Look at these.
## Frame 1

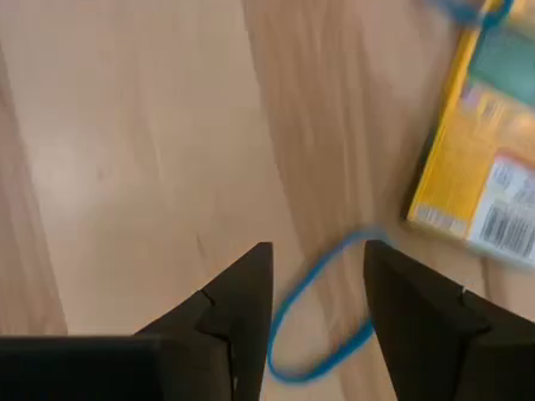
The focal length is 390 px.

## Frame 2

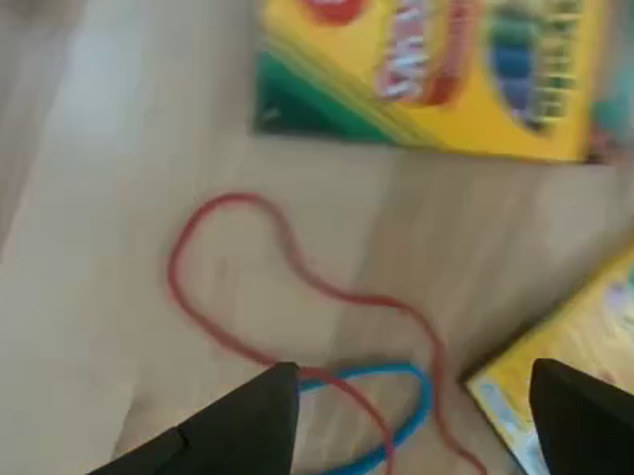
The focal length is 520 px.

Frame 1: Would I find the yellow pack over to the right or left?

Right

